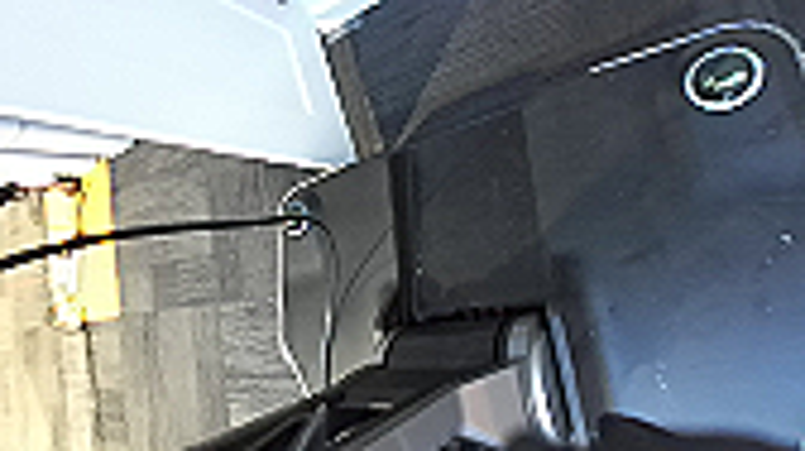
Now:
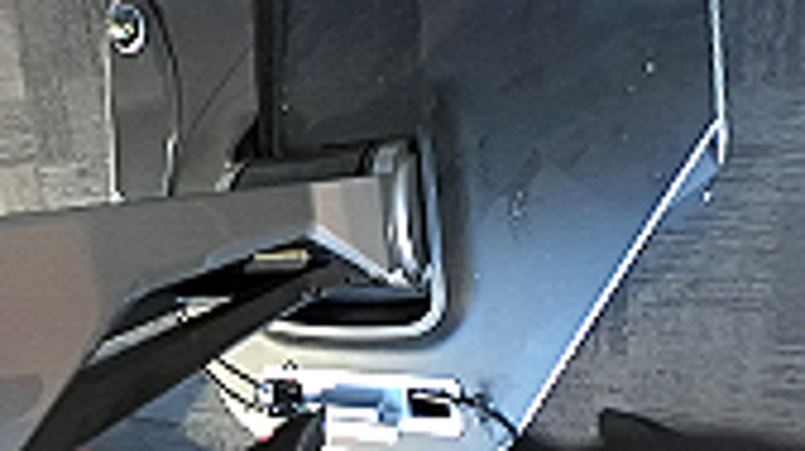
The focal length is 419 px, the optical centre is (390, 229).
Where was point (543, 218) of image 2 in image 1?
[692, 391]
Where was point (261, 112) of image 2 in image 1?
[401, 281]
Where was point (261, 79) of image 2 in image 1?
[400, 253]
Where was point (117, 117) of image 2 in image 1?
[287, 284]
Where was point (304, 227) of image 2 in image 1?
[456, 429]
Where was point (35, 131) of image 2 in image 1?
[217, 278]
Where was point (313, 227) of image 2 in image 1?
[464, 427]
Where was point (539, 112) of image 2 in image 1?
[668, 283]
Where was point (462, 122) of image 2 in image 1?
[589, 292]
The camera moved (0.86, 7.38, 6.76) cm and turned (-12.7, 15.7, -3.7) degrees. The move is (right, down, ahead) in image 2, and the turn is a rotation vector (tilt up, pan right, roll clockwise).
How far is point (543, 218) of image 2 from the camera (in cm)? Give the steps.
In image 1: (692, 391)
Lens distortion: small
With the camera's turn undone = (692, 391) rotated by (12.7, -15.7, 3.7) degrees = (526, 289)
Shift in y = 289 − 218 = 71 px
Pixels from centre = 289 − 229 = 60 px
Depth = (focal length × move down − pixels from centre × move ahead) / shift = (419 × 7.38 − 60 × 6.76) / 71 = (3092.22 − 405.6) / 71 = 2686.62 / 71 = 37.8 cm
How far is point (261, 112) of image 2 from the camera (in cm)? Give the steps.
In image 1: (401, 281)
Lens distortion: small
With the camera's turn undone = (401, 281) rotated by (12.7, -15.7, 3.7) degrees = (283, 184)
Shift in y = 184 − 112 = 72 px
Pixels from centre = 184 − 229 = -45 px
Depth = (focal length × move down − pixels from centre × move ahead) / shift = (419 × 7.38 − (-45) × 6.76) / 72 = (3092.22 − (-304.2)) / 72 = 3396.42 / 72 = 47.2 cm
